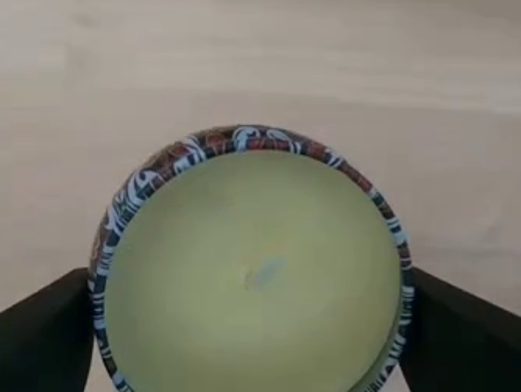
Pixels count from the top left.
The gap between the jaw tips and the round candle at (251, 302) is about 1.3 cm.
